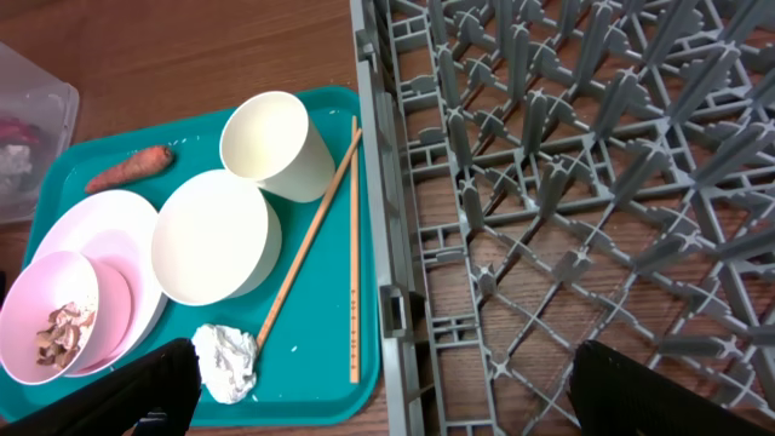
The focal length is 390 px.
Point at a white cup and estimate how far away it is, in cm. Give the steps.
Location: (275, 153)
Edges: (231, 117), (333, 170)
Apparent size = √((333 - 231)² + (170 - 117)²) = 115 px
Real size ≈ 9.3 cm
Distance = focal length × real size / apparent size = 390 × 9.3 / 115 = 31.5 cm
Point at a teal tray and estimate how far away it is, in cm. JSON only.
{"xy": [305, 393], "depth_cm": 32.0}
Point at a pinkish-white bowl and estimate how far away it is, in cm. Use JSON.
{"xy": [65, 277], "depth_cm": 40.3}
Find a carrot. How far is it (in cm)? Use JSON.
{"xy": [151, 159], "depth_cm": 41.3}
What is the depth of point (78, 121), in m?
0.51
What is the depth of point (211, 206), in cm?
37.9
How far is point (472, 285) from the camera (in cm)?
29.4
